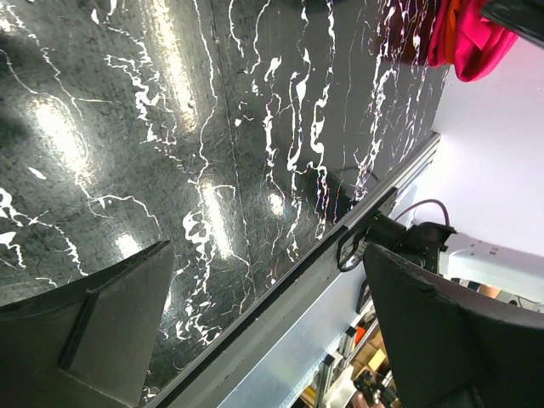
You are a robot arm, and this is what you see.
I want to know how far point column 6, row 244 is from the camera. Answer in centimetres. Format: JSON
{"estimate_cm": 17.9}
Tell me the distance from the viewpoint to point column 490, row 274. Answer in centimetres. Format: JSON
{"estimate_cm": 47.9}
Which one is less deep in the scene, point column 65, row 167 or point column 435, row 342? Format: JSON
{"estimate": "point column 435, row 342"}
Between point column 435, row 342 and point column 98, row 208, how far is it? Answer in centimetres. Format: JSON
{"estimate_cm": 20.1}
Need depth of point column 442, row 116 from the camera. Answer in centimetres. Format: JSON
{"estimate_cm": 74.4}
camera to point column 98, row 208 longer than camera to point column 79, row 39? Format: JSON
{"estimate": true}
